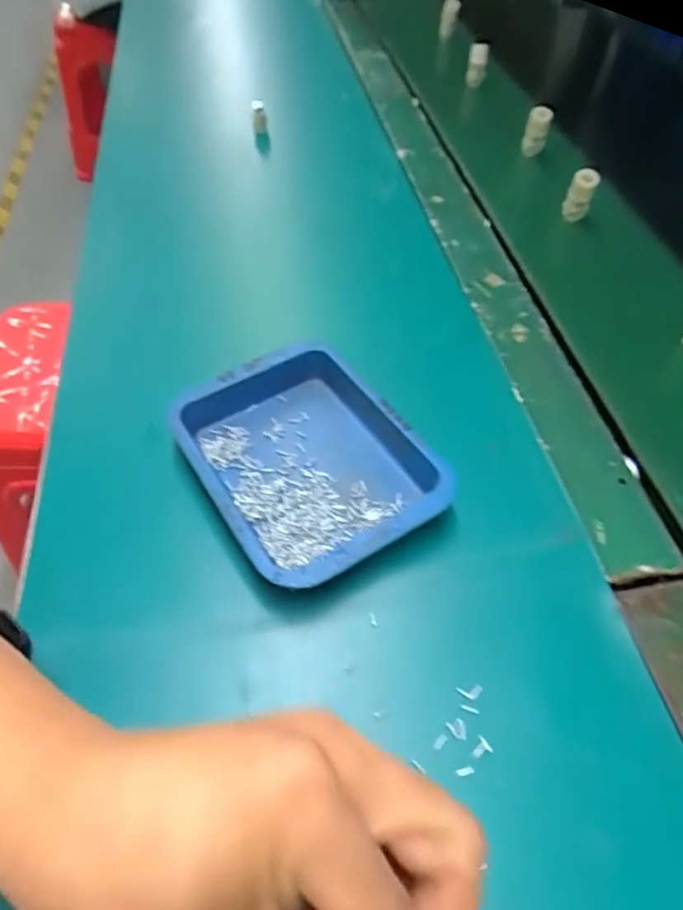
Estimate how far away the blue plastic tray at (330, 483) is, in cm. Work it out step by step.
Edge pixels: (255, 362), (372, 555)
Physical size: about 13.3 cm
Size in pixels = sqrt((372 - 255)^2 + (555 - 362)^2) = 226 px
Focal length: about 590 px
Depth = focal length * physical size / size in pixels = 590 * 13.3 / 226 = 34.7 cm
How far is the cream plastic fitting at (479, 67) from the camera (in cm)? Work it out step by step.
Edge pixels: (480, 42), (474, 87)
Physical size: about 5.6 cm
Size in pixels = sqrt((480 - 474)^2 + (87 - 42)^2) = 45 px
Depth = focal length * physical size / size in pixels = 590 * 5.6 / 45 = 73.4 cm
